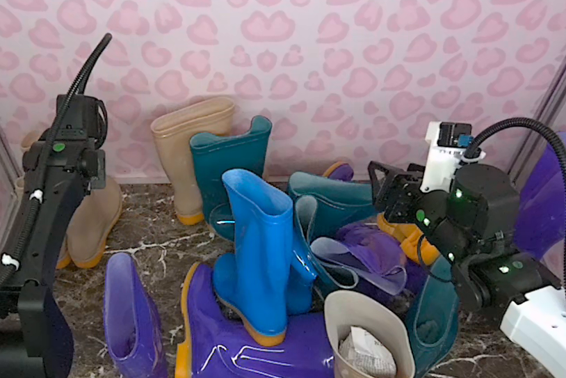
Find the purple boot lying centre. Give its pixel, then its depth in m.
(215, 353), 0.877 m
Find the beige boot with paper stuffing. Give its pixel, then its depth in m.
(371, 336), 0.748 m
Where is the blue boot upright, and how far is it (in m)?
(265, 279), 0.810 m
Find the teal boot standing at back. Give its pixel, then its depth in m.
(214, 154), 0.942 m
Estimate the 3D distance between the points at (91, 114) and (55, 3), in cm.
33.4
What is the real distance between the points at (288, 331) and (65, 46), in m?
0.687
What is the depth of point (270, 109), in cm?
112.8
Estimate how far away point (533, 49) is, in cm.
102.1
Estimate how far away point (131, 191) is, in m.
1.219
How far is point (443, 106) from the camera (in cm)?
112.0
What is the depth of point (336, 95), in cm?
110.3
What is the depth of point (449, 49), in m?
1.023
